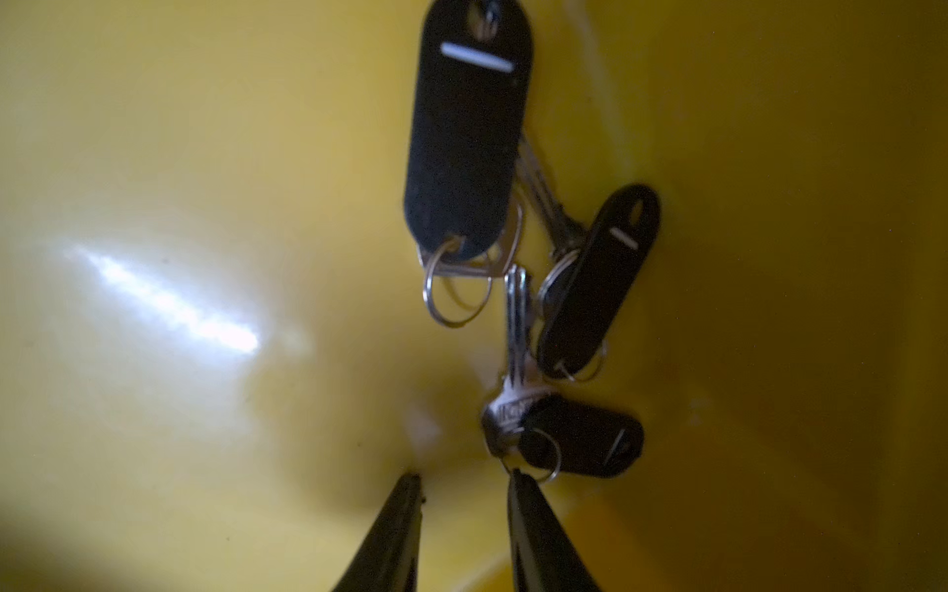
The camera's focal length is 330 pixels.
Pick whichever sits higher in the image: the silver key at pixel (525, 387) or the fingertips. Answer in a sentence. The silver key at pixel (525, 387) is higher in the image.
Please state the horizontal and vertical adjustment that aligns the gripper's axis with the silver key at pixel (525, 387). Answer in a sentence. It's 17 mm right and 24 mm up in the gripper's frame.
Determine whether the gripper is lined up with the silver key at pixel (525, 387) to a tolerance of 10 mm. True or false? false
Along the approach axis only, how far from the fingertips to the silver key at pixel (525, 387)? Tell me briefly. About 12 mm, forward only.
